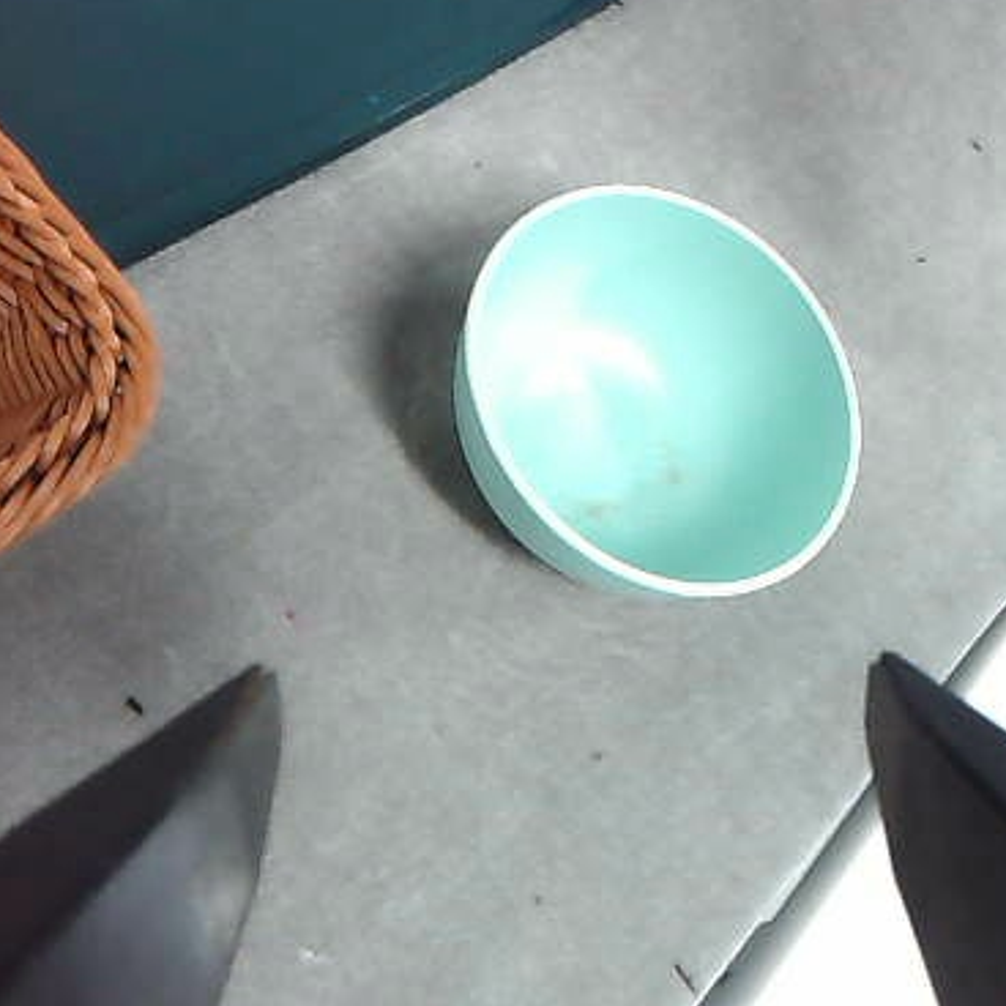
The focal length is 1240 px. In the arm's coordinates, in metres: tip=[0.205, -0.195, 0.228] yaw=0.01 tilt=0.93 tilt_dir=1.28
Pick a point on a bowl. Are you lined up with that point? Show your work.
Bowl: at (657, 422)
Where the gripper would land if lowered vertically: (266, 932)
Error right in the image ≈ 0.103 m
Error up in the image ≈ 0.151 m
Image right, in the arm's axes = (cos(yaw), sin(yaw)) = (cos(0.01), sin(0.01)) = (1.000, 0.010)
Image up, in the arm's axes = (-sin(yaw), cos(yaw)) = (-0.010, 1.000)
Move = error right × image right + error up × image up = 0.103 × (1.000, 0.010) + 0.151 × (-0.010, 1.000) = (0.101, 0.152) m
Goal = tip + move = (0.205, -0.195) + (0.101, 0.152) = (0.306, -0.043) m
Distance to move = √(0.101² + 0.152²) = 0.182 m
Lined up (within 0.02 m)? 0.182 ≥ 0.02, so no
